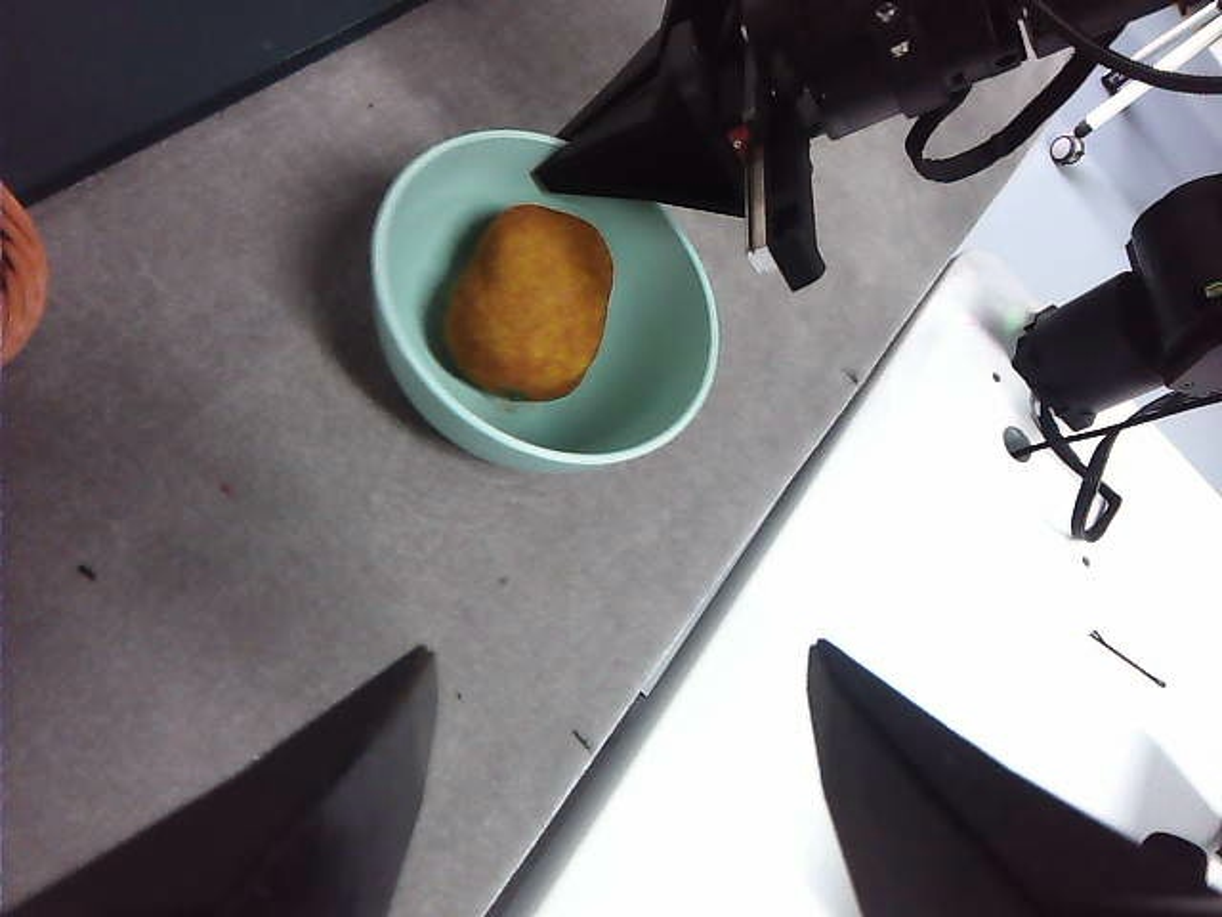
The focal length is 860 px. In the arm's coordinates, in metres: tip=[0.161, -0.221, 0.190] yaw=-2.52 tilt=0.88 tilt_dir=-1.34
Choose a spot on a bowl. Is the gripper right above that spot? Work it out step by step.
Bowl: pixel (411, 190)
Going straight down, the gripper lands at: (392, 775)
Offset right in the image ≈ -0.025 m (measured parallel to the ground, though from here the point appears right of the landing spot)
Offset up in the image ≈ 0.166 m
Image right, in the arm's axes = (cos(yaw), sin(yaw)) = (cos(-2.52), sin(-2.52)) = (-0.813, -0.582)
Image up, in the arm's axes = (-sin(yaw), cos(yaw)) = (0.582, -0.813)
Move = offset right · image right + offset up · image up = -0.025 · (-0.813, -0.582) + 0.166 · (0.582, -0.813) = (0.117, -0.120) m
Goal = tip + move = (0.161, -0.221) + (0.117, -0.120) = (0.278, -0.341) m
Length of the move = √(0.117² + (-0.120)²) = 0.168 m
Lined up (within 0.02 m)? 0.168 ≥ 0.02, so no
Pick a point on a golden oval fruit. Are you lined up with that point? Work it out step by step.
Golden oval fruit: pixel (529, 302)
Going straight down, the gripper lands at: (392, 775)
Offset right in the image ≈ 0.018 m
Offset up in the image ≈ 0.142 m
Image right, in the arm's axes = (cos(yaw), sin(yaw)) = (cos(-2.52), sin(-2.52)) = (-0.813, -0.582)
Image up, in the arm's axes = (-sin(yaw), cos(yaw)) = (0.582, -0.813)
Move = offset right · image right + offset up · image up = 0.018 · (-0.813, -0.582) + 0.142 · (0.582, -0.813) = (0.068, -0.126) m
Goal = tip + move = (0.161, -0.221) + (0.068, -0.126) = (0.229, -0.347) m
Length of the move = √(0.068² + (-0.126)²) = 0.143 m
Lined up (within 0.02 m)? 0.143 ≥ 0.02, so no
